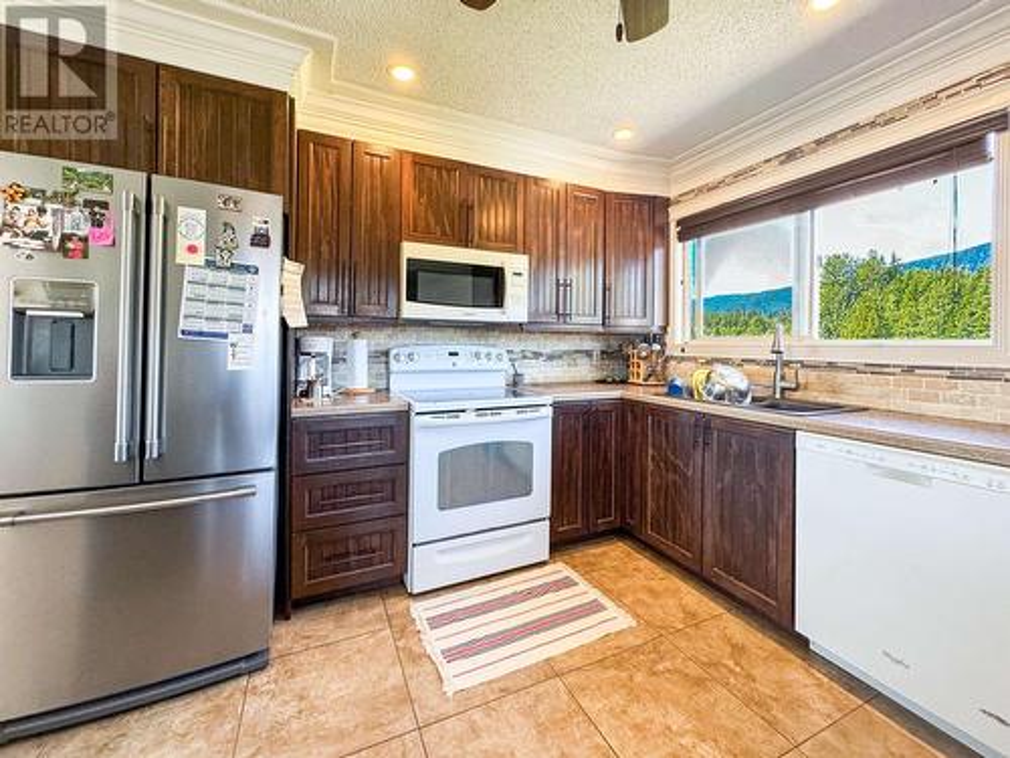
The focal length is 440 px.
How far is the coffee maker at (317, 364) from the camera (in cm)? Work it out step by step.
Edge pixels: (318, 335), (316, 401)
True size: about 33.9 cm
Size in the image = sqrt((318 - 316)^2 + (401 - 335)^2) = 66 px
Depth = focal length * true size / size in the image = 440 * 33.9 / 66 = 226.0 cm
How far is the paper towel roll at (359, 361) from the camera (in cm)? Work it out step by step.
Edge pixels: (357, 337), (357, 390)
True size: about 30.0 cm
Size in the image = 390 - 337 = 53 px
Depth = focal length * true size / size in the image = 440 * 30.0 / 53 = 249.1 cm
